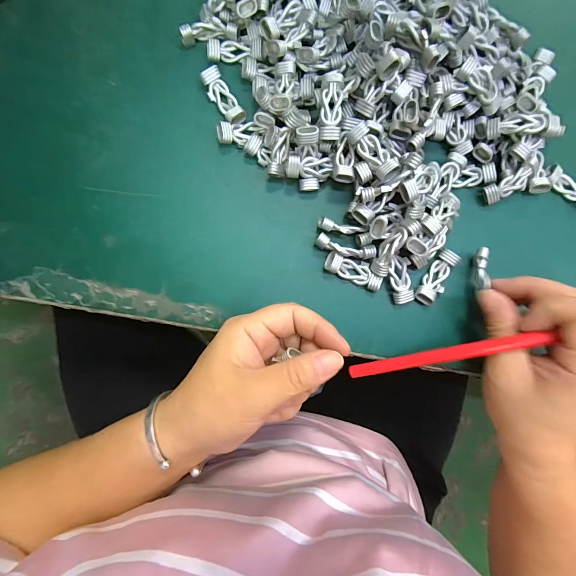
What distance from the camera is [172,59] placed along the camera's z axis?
0.255 metres

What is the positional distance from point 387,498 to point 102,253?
29.6cm

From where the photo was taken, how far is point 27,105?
0.801ft

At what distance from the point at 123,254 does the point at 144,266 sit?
1.7cm

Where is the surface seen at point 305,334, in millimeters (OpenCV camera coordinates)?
(11, 29, 204)

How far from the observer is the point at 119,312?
9.58 inches

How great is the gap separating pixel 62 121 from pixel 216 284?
0.546 feet

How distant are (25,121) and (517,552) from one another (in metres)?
0.475

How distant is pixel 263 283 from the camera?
9.81 inches

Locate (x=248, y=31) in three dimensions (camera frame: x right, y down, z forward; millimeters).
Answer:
(-30, -195, 249)

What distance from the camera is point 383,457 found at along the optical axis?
1.187ft

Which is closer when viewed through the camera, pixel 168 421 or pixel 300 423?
pixel 168 421

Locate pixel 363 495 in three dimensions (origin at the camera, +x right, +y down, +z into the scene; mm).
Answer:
(59, 162, 256)

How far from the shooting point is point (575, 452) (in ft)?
0.656

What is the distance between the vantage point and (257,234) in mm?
253

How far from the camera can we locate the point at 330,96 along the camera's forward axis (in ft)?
0.747

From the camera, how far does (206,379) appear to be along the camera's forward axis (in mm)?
187

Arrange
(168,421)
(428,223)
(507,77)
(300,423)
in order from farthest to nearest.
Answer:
(300,423) > (507,77) > (428,223) > (168,421)

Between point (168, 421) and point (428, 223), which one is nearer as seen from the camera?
point (168, 421)

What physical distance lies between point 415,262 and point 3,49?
351mm

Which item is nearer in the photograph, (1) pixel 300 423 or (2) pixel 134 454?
(2) pixel 134 454

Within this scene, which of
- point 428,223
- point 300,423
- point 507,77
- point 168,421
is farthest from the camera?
point 300,423

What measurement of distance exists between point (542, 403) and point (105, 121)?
35.0cm
